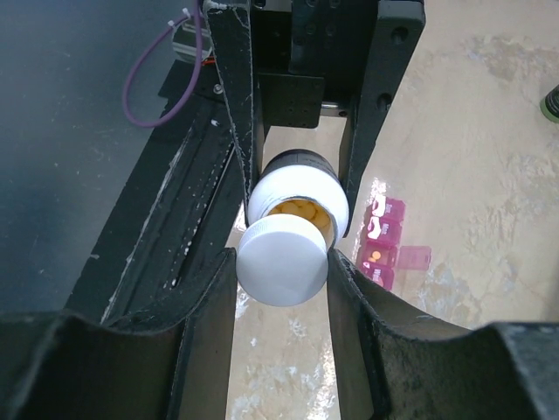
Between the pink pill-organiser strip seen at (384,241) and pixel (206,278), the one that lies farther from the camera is the pink pill-organiser strip seen at (384,241).
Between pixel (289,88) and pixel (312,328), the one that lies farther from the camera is pixel (312,328).
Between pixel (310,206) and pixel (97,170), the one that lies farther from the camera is pixel (97,170).
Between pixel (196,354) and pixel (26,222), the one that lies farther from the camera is pixel (26,222).
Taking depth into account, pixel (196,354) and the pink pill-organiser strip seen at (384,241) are 36.3 cm apart.
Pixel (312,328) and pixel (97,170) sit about 34.1 cm from each other.
